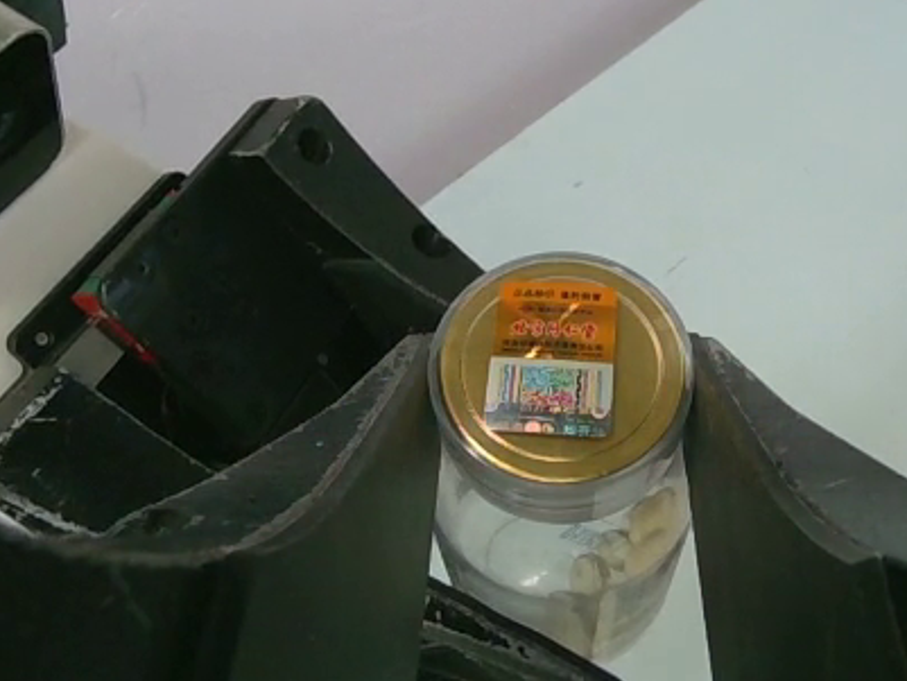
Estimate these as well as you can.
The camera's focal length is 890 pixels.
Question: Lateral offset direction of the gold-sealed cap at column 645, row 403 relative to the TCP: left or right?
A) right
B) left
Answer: A) right

